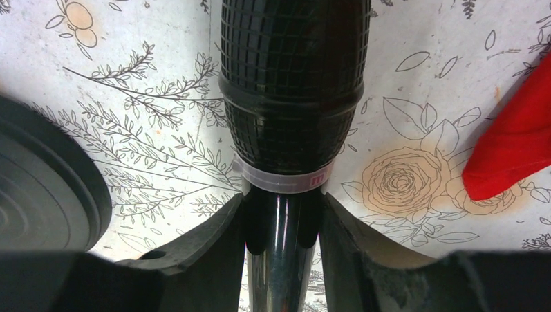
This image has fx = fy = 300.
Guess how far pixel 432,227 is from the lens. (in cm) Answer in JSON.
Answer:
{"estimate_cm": 15.2}
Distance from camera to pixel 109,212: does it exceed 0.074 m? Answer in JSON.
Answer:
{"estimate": true}
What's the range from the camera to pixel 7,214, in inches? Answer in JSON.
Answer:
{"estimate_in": 6.2}
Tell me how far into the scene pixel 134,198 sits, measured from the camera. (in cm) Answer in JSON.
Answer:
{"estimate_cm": 16.8}
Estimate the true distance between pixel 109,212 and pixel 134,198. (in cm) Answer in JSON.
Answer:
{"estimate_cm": 2.0}
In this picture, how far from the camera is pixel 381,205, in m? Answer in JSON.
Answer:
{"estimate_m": 0.148}
